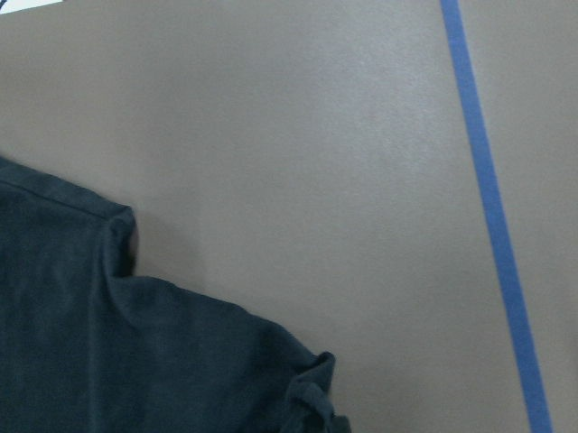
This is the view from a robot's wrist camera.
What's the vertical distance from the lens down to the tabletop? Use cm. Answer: 23 centimetres
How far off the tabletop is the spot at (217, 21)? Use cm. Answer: 0 centimetres
